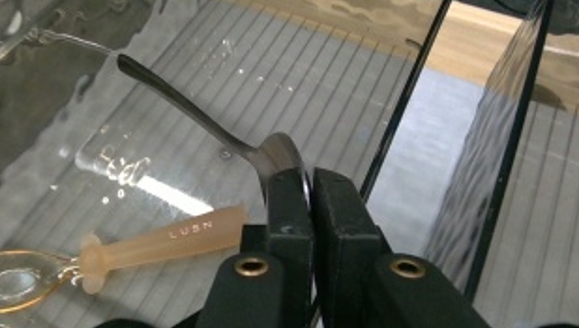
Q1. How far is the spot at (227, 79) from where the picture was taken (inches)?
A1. Approximately 9.7 inches.

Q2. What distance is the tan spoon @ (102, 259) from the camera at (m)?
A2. Approximately 0.176 meters.

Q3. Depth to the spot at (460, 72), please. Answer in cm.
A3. The spot at (460, 72) sits about 25.3 centimeters away.

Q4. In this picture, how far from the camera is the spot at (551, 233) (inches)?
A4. I'd say 8.0 inches.

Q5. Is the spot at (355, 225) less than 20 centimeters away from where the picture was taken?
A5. yep

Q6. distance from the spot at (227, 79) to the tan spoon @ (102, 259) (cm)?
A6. Approximately 12.6 centimeters.

